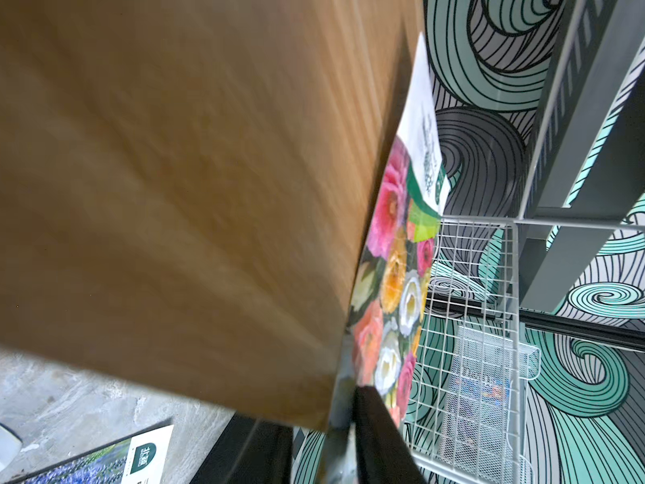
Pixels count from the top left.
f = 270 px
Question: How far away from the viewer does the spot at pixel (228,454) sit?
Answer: 36.6 cm

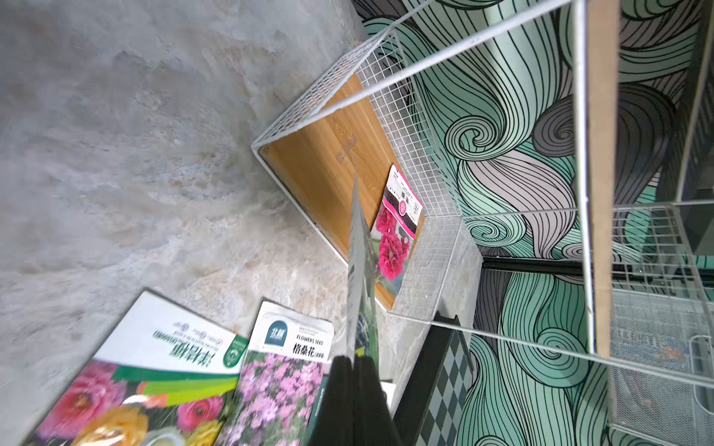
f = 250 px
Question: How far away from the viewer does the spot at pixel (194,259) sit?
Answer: 20.7 cm

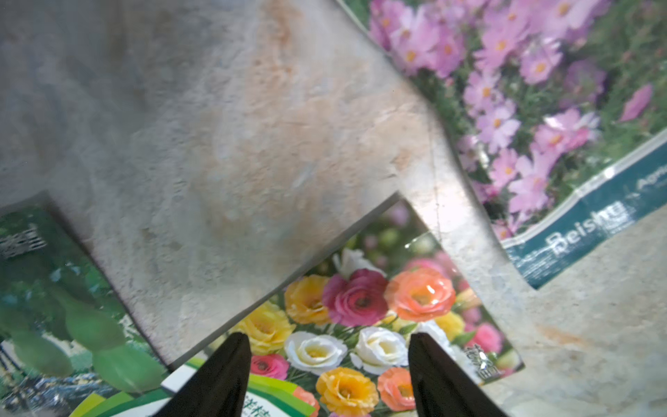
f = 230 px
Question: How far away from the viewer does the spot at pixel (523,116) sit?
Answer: 8.0 cm

